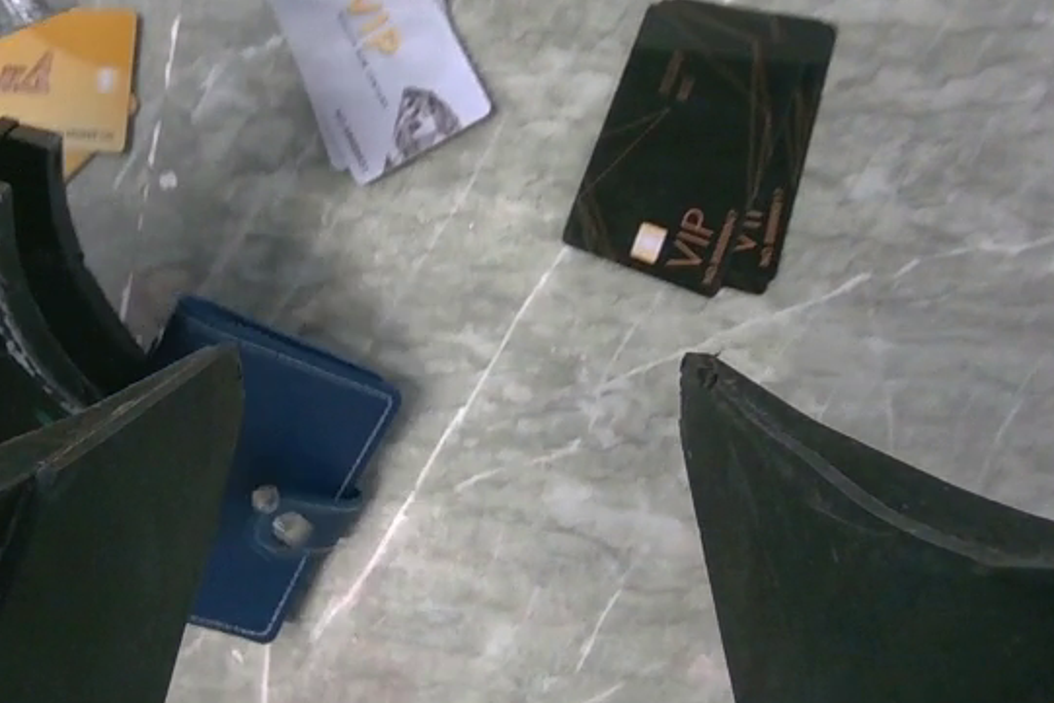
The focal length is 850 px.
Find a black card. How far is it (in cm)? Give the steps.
Location: (680, 211)
Opposite edges: (661, 278), (750, 12)
Size in pixels = √((750 − 661)² + (278 − 12)²) = 280 px
Real size ≈ 9.1 cm
Distance = focal length × real size ÷ size in pixels = 850 × 9.1 ÷ 280 = 27.6 cm
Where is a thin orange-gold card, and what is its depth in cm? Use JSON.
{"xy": [49, 78], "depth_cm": 32.5}
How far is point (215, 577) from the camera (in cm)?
28.1
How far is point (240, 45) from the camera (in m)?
0.312
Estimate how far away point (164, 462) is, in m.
0.115
